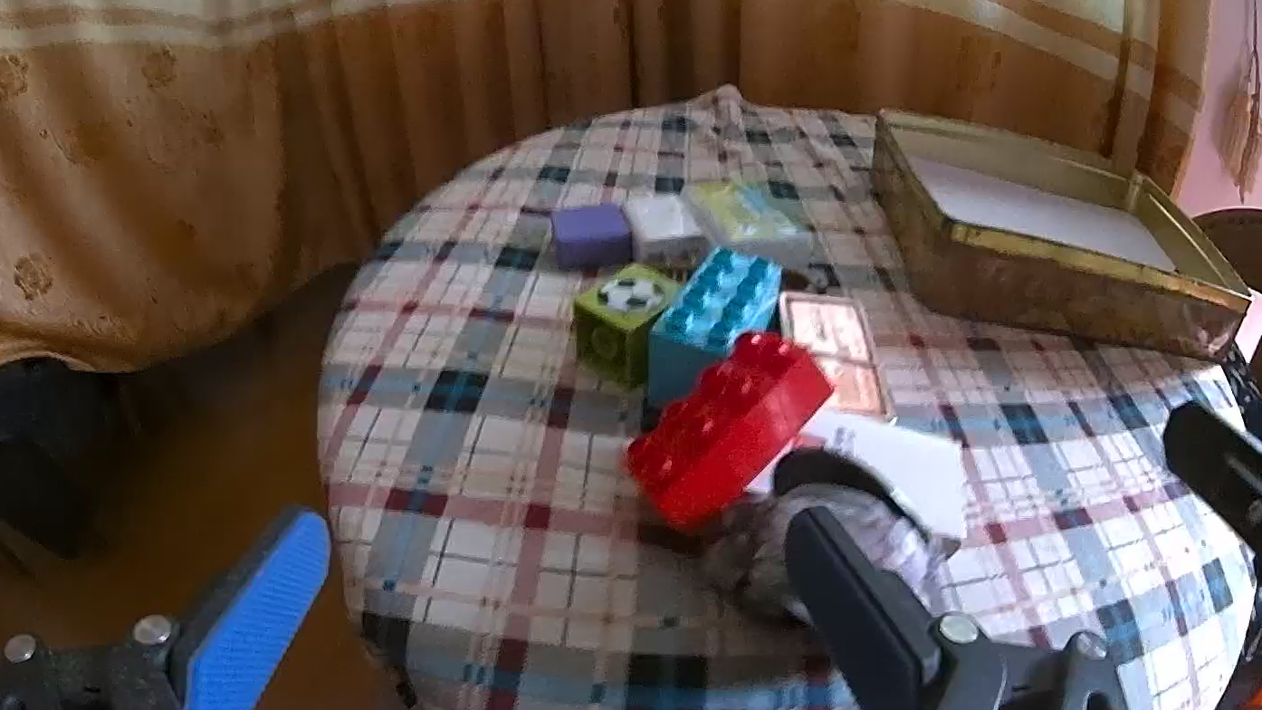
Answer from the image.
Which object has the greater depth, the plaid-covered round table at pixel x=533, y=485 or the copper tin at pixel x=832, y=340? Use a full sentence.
Between the plaid-covered round table at pixel x=533, y=485 and the copper tin at pixel x=832, y=340, the greater distance from the camera belongs to the copper tin.
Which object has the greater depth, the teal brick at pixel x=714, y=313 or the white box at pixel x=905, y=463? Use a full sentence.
Between the teal brick at pixel x=714, y=313 and the white box at pixel x=905, y=463, the greater distance from the camera belongs to the teal brick.
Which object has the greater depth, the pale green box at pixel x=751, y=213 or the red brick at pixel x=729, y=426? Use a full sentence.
Between the pale green box at pixel x=751, y=213 and the red brick at pixel x=729, y=426, the greater distance from the camera belongs to the pale green box.
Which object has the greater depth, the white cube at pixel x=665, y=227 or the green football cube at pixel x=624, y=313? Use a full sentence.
Between the white cube at pixel x=665, y=227 and the green football cube at pixel x=624, y=313, the greater distance from the camera belongs to the white cube.
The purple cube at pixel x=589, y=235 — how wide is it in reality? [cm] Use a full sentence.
The width of the purple cube at pixel x=589, y=235 is 4.3 cm.
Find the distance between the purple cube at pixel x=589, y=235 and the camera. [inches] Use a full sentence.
From the viewpoint of this photo, the purple cube at pixel x=589, y=235 is 11.1 in away.
